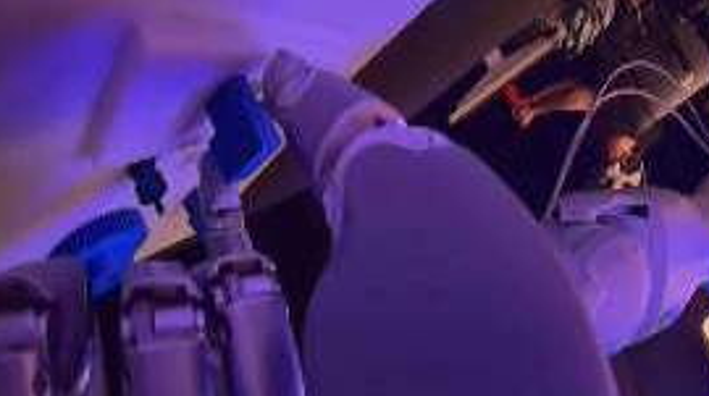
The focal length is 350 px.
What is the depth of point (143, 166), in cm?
14.0
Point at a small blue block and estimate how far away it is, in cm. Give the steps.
Position in the image: (245, 137)
Opposite edges: (218, 90), (258, 169)
Apparent size = √((258 - 218)² + (169 - 90)²) = 89 px
Actual size ≈ 2.8 cm
Depth = focal length × actual size / apparent size = 350 × 2.8 / 89 = 11.0 cm
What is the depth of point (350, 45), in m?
0.167
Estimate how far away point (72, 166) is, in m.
0.108
